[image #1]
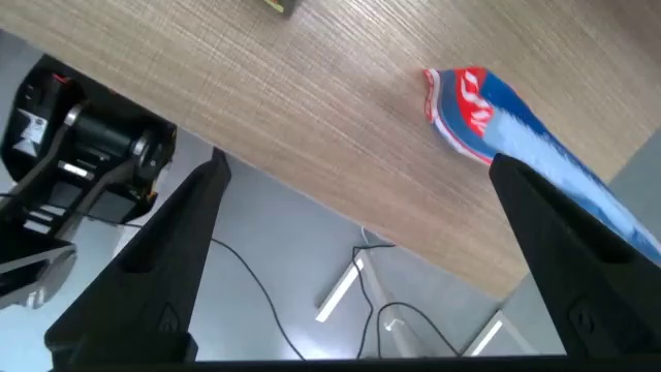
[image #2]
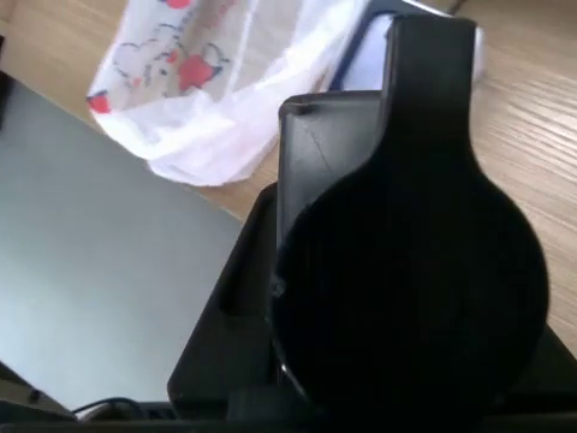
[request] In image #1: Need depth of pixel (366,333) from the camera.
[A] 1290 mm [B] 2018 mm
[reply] A
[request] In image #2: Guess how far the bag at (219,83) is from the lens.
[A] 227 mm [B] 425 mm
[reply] B
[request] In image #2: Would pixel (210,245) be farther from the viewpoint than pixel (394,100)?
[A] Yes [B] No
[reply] A
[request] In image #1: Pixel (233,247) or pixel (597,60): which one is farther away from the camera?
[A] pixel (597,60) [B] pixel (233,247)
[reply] B
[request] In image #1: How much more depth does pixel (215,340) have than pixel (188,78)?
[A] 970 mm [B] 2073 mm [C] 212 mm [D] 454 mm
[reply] A
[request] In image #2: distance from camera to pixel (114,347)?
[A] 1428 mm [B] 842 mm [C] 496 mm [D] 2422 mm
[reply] A
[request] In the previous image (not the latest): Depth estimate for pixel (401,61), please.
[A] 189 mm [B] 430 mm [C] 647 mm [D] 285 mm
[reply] D
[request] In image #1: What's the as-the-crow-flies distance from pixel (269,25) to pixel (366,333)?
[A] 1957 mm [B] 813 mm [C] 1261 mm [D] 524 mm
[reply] C
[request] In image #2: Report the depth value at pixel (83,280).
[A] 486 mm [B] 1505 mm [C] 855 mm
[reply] B
